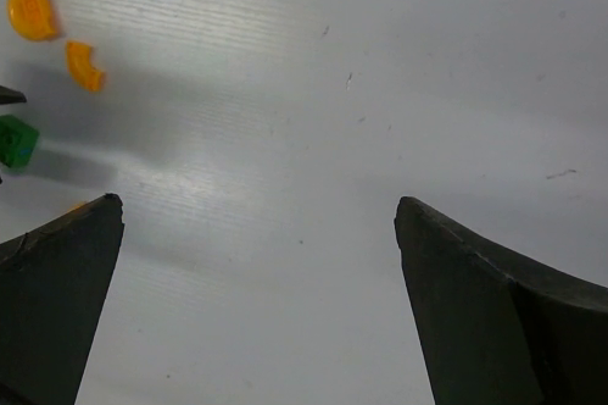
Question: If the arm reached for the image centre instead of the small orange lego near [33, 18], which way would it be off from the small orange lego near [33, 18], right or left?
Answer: Right.

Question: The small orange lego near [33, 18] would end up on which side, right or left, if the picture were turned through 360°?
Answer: Left.

